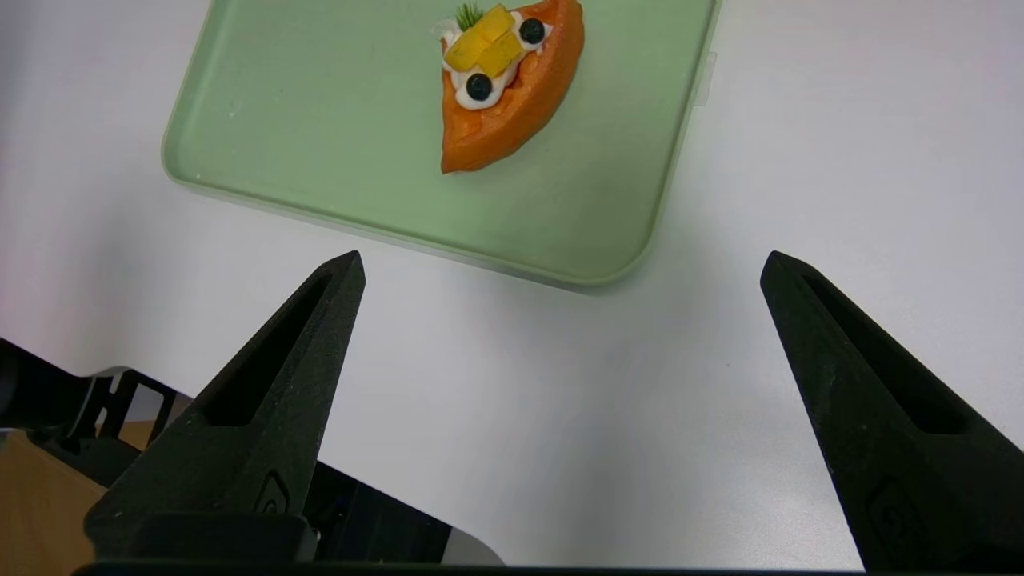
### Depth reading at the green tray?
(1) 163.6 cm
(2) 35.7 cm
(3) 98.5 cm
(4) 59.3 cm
(2) 35.7 cm

